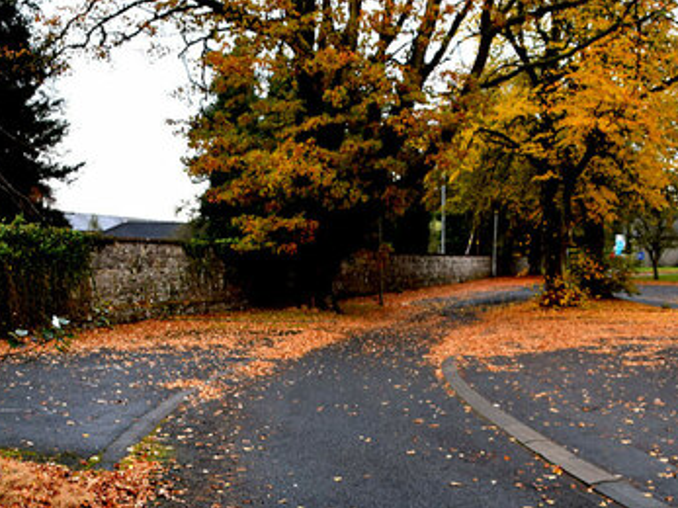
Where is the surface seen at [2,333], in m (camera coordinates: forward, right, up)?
(11.82, -6.45, -1.53)

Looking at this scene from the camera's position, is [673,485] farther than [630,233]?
No

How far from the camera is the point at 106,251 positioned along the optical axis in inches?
600

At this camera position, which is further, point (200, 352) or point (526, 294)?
point (526, 294)

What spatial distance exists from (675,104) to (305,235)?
37.2ft

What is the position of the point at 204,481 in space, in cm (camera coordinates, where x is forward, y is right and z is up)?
(497, -110, -185)

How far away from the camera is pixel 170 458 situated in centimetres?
559

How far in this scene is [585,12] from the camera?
801 inches

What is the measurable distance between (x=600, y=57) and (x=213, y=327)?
12.8 metres

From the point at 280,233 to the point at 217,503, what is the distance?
15677 mm

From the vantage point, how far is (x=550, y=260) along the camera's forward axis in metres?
21.9

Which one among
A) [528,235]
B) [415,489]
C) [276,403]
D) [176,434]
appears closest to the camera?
[415,489]

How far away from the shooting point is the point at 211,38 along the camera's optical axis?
57.3 ft

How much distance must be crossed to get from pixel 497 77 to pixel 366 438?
15.6 m

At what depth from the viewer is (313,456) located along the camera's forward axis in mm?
5686

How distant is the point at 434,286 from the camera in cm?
3926

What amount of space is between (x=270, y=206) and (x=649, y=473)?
13761 millimetres

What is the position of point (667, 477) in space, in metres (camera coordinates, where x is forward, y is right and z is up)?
(5.12, 2.66, -1.83)

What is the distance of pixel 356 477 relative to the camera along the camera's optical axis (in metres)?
5.09

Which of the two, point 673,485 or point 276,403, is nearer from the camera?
point 673,485

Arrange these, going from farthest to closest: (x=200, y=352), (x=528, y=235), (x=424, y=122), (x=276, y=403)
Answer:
(x=528, y=235) → (x=424, y=122) → (x=200, y=352) → (x=276, y=403)

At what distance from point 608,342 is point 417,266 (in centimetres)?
2403

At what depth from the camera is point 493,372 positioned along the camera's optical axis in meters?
10.1
